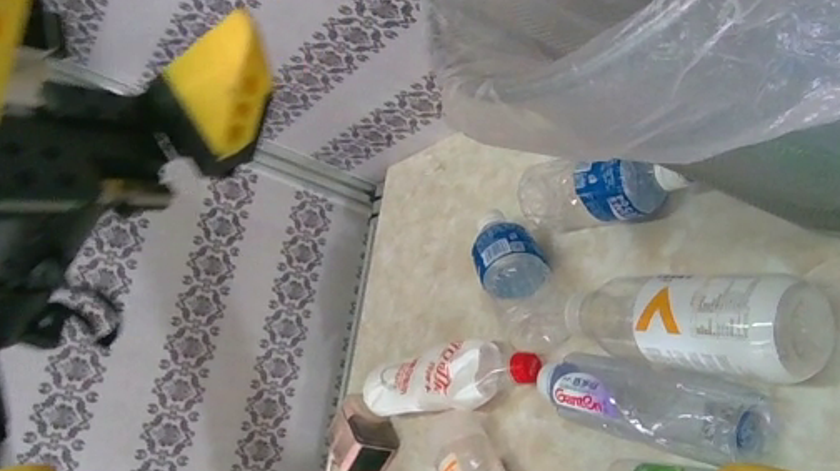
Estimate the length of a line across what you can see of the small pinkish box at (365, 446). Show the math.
Actual size ≈ 8.0 cm
Edges: (335, 421), (387, 465)
Size in pixels = √((387 − 335)² + (465 − 421)²) = 68 px
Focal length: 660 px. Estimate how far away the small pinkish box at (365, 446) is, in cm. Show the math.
Depth = focal length × actual size / size in pixels = 660 × 8.0 / 68 = 77.6 cm
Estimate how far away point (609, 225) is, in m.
0.59
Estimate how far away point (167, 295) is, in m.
0.90
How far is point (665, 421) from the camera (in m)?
0.43
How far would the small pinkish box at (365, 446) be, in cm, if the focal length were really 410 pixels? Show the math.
Depth = focal length × actual size / size in pixels = 410 × 8.0 / 68 = 48.2 cm
